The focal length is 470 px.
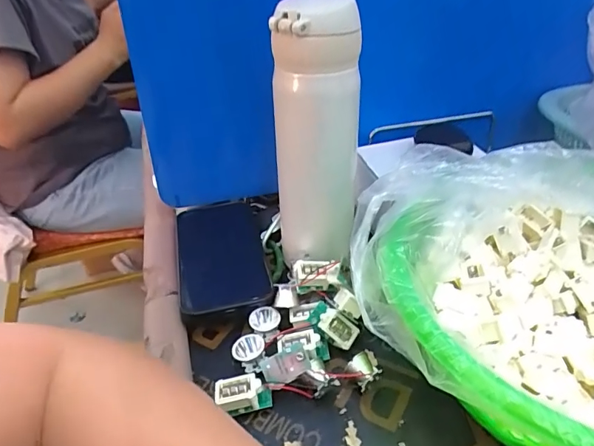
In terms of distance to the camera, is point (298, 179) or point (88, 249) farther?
point (88, 249)

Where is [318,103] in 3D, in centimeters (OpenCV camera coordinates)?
(1.5, -8.3, 32.5)

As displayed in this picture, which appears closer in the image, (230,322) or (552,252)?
(552,252)

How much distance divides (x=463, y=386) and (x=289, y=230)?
24.2 cm

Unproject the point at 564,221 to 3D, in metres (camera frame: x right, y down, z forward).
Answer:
(0.188, -0.001, 0.329)

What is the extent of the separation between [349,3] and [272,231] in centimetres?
21.1

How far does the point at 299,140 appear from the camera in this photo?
1.161 ft

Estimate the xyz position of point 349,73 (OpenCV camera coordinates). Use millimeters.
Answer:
(36, -103, 322)

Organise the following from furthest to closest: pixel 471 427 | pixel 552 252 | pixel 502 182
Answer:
pixel 552 252, pixel 471 427, pixel 502 182

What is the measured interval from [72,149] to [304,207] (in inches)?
25.74

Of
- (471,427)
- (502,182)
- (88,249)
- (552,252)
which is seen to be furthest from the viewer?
(88,249)

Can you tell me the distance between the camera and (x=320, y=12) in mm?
301

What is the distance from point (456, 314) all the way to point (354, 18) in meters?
0.199

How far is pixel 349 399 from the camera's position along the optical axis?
1.023ft

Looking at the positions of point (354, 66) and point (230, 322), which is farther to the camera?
point (230, 322)

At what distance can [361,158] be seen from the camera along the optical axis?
18.02 inches

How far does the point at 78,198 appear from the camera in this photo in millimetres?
943

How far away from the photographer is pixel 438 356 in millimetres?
222

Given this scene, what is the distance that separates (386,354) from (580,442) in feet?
0.542

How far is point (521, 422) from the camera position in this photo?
7.64 inches

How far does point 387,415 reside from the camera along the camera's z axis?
300 millimetres

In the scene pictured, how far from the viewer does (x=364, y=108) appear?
45.3cm

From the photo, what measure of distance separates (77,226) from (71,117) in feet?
0.728
